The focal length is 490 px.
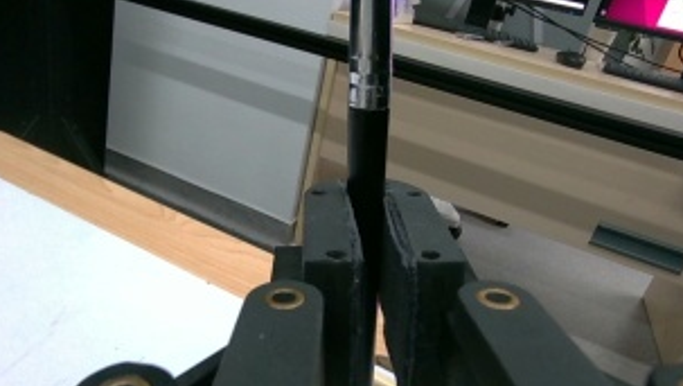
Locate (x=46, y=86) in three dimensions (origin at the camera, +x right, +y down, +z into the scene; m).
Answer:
(-0.837, -0.300, 1.346)

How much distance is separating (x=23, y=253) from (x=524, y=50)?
1.32 metres

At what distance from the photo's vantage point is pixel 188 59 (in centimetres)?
155.1

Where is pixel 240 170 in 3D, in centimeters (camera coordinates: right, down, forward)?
(-33.6, -7.4, 160.8)

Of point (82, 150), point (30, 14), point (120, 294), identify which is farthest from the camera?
point (82, 150)

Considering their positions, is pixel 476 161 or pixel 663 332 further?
pixel 663 332

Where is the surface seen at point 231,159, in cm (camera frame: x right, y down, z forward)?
(-36.6, -11.2, 160.8)

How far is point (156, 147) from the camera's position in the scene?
1728 mm

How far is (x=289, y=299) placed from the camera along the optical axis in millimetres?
72

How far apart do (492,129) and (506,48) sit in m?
0.23

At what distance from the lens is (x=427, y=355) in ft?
0.26

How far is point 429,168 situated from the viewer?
1.38m

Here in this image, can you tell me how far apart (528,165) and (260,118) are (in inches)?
30.89

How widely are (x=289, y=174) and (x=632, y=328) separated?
3.941ft

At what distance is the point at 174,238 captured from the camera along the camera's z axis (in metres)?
0.45

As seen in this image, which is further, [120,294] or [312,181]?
[312,181]

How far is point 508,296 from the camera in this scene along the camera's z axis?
0.07 m

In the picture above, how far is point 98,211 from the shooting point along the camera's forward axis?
463 millimetres

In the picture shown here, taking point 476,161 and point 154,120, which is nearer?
point 476,161

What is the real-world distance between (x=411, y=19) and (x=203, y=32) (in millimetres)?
632

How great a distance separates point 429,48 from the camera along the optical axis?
1234 millimetres

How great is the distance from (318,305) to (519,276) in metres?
1.82

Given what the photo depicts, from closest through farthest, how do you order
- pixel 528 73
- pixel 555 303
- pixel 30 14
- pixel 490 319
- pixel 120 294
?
pixel 490 319 → pixel 120 294 → pixel 528 73 → pixel 30 14 → pixel 555 303
